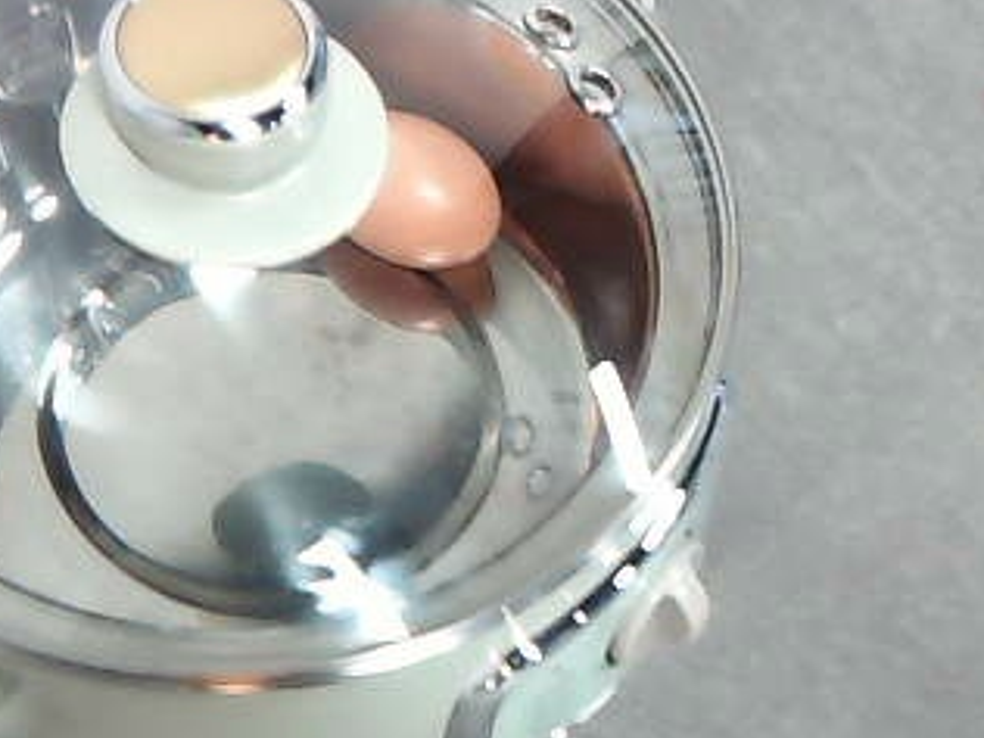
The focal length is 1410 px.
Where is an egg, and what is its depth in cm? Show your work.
Position in the image: (434, 213)
Endpoints: (413, 266), (454, 135)
Size in pixels = sqrt((454 - 413)**2 + (266 - 135)**2) = 137 px
Real size ~ 4.1 cm
Distance from the camera = focal length * real size / size in pixels = 1410 * 4.1 / 137 = 42.2 cm
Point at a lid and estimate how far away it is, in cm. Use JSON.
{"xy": [213, 235], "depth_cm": 29.9}
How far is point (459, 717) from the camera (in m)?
0.34
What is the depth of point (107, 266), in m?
0.43
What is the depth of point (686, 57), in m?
0.56
